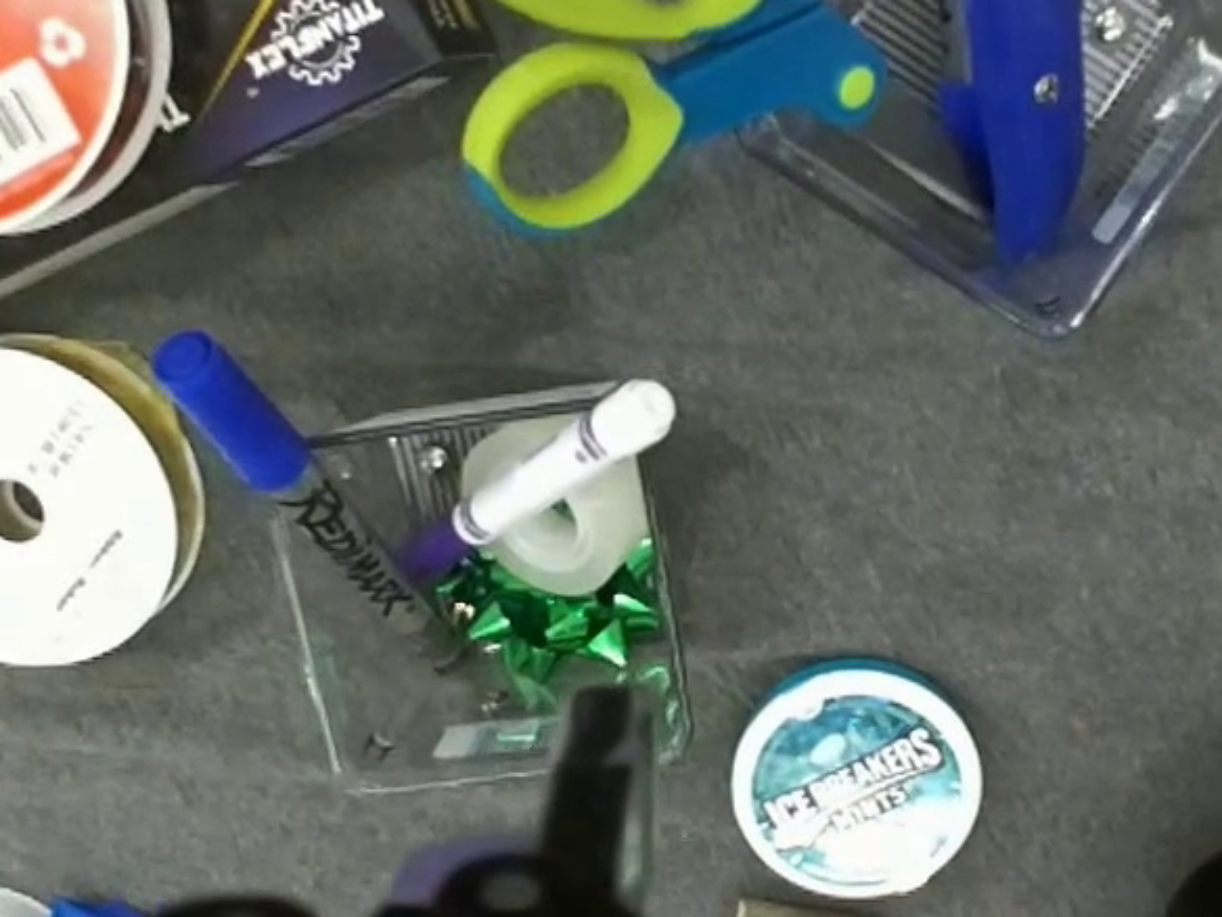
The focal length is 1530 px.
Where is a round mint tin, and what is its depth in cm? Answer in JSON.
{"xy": [852, 790], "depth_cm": 48.2}
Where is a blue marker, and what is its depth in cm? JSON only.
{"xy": [212, 386], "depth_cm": 34.0}
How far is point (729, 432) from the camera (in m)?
0.464
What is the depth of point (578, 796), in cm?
13.0
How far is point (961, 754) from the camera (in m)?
0.477
